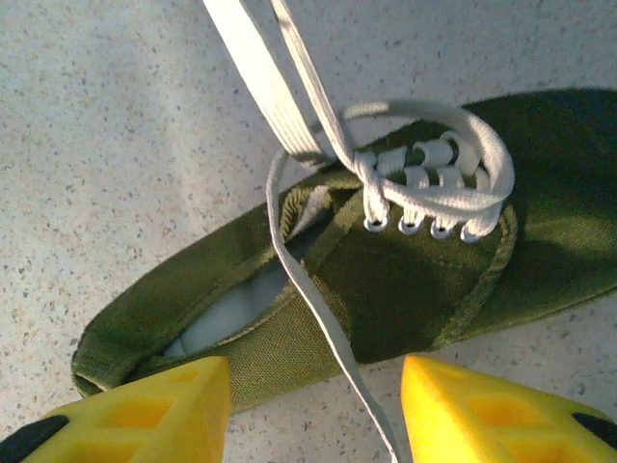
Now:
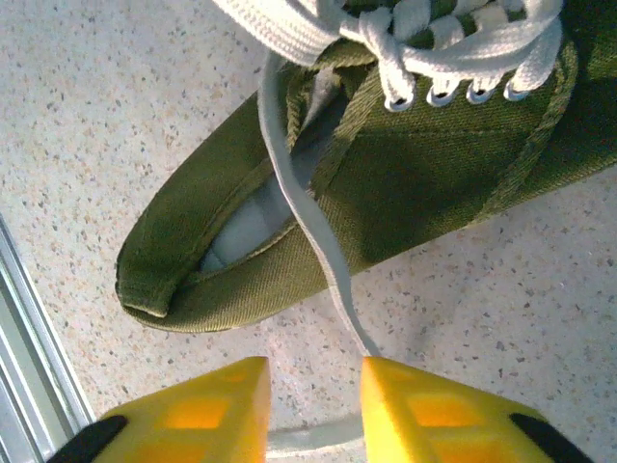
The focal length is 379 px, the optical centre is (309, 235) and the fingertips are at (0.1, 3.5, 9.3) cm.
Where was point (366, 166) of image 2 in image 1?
[341, 274]
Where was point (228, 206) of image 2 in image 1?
[208, 297]
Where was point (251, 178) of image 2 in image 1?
[237, 272]
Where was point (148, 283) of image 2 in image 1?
[109, 355]
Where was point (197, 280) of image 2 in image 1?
[158, 363]
